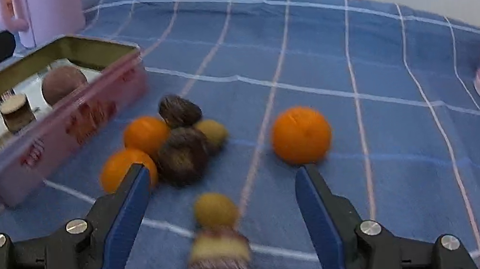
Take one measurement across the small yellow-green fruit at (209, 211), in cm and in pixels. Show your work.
True size ≈ 2.7 cm
Opposite edges: (193, 211), (239, 211)
Apparent size = 239 − 193 = 46 px
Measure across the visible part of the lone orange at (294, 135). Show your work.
True size ≈ 4.6 cm
Opposite edges: (270, 135), (332, 135)
Apparent size = 332 − 270 = 62 px
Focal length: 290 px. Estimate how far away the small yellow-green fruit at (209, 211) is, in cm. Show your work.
Distance from the camera = focal length × true size ÷ apparent size = 290 × 2.7 ÷ 46 = 17.0 cm
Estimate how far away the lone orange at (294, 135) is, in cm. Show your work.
Distance from the camera = focal length × true size ÷ apparent size = 290 × 4.6 ÷ 62 = 21.5 cm
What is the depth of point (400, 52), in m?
0.356
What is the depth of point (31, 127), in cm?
18.5
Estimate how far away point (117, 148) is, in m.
0.234
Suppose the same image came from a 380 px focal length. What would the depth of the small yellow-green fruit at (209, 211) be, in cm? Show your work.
Distance from the camera = focal length × true size ÷ apparent size = 380 × 2.7 ÷ 46 = 22.3 cm
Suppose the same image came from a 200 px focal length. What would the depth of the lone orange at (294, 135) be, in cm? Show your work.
Distance from the camera = focal length × true size ÷ apparent size = 200 × 4.6 ÷ 62 = 14.8 cm
